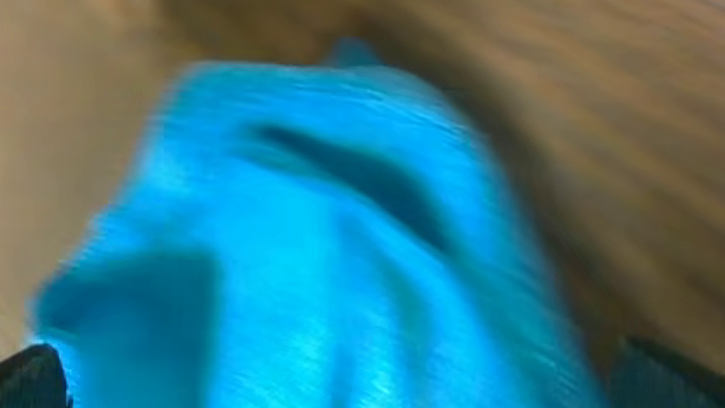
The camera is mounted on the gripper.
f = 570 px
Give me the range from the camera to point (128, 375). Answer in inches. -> Around 5.9 inches.
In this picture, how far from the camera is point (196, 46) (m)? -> Its depth is about 0.204 meters.
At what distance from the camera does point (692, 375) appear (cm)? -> Approximately 8.0 centimeters.
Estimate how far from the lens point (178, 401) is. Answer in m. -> Approximately 0.155 meters.
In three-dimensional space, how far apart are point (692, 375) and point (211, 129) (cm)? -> 12.2 centimeters or so.
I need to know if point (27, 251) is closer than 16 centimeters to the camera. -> No.
